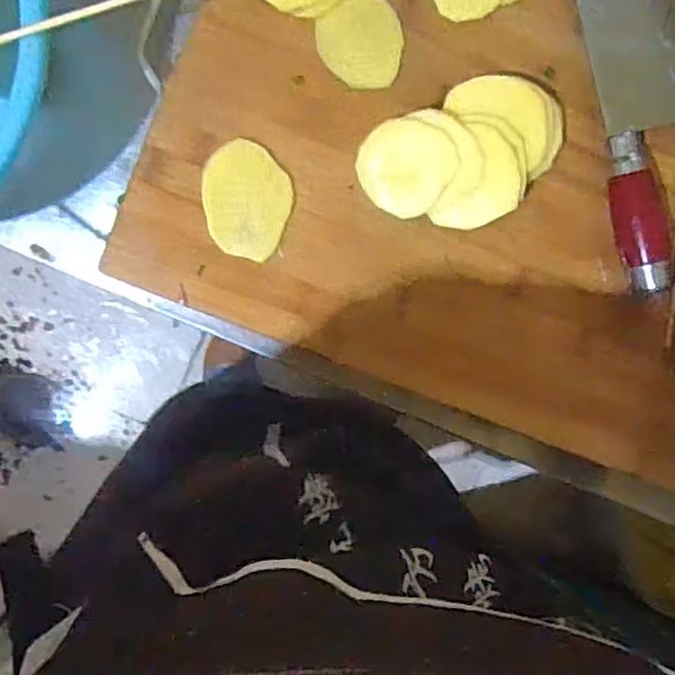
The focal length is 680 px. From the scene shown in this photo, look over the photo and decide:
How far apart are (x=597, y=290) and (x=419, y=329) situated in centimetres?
12.7

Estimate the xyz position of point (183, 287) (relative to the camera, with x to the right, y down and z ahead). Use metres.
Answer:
(-0.102, -0.033, 0.452)

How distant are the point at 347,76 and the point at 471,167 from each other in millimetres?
103

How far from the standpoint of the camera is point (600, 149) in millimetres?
455

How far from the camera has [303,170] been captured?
45.2 centimetres

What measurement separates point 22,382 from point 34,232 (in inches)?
38.40

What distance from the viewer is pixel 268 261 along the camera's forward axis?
45.6 cm

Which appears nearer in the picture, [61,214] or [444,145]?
[444,145]

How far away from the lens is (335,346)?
1.524 ft

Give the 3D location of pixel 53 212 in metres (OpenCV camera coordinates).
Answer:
(-0.197, -0.087, 0.477)

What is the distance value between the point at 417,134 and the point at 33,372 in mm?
1129

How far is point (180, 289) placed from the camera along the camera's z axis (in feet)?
1.481

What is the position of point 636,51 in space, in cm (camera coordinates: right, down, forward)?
(20.8, -19.9, 46.5)

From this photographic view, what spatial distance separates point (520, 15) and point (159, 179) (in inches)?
10.37

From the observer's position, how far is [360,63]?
44.8 centimetres

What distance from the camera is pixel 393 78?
450mm

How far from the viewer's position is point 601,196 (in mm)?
459

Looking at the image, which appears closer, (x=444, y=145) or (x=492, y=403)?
(x=444, y=145)

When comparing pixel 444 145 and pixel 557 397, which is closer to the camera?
pixel 444 145

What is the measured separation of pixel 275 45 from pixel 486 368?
0.852 feet

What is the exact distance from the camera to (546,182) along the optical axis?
1.517 feet
